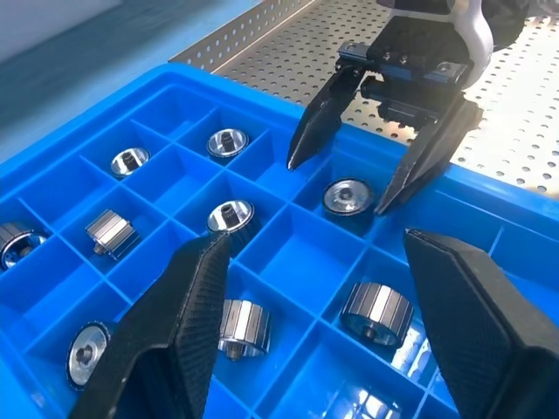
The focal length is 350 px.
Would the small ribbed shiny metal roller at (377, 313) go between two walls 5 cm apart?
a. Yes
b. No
a
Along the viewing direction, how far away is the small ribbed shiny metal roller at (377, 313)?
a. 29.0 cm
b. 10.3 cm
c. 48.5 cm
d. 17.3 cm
d
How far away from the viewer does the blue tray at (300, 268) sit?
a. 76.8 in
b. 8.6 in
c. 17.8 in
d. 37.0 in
b
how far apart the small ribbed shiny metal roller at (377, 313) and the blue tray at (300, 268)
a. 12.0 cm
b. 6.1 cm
b
